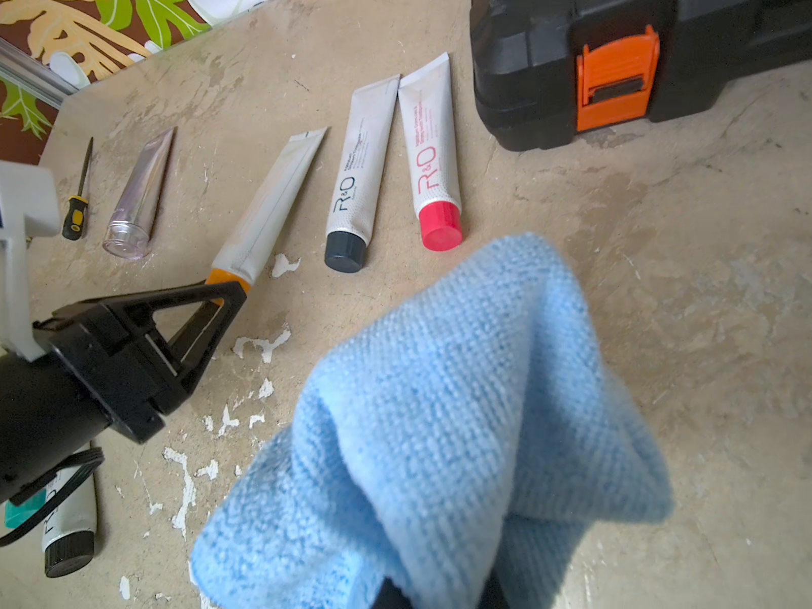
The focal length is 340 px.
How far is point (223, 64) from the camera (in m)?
0.420
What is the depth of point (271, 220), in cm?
27.9
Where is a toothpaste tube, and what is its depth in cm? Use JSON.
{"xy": [246, 250], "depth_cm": 26.1}
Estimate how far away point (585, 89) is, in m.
0.178
